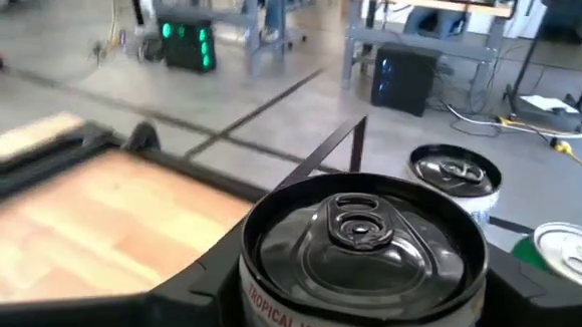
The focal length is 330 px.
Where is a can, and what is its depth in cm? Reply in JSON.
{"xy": [364, 259], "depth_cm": 7.5}
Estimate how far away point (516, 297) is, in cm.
6.8
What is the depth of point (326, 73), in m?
3.38
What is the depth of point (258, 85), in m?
2.98
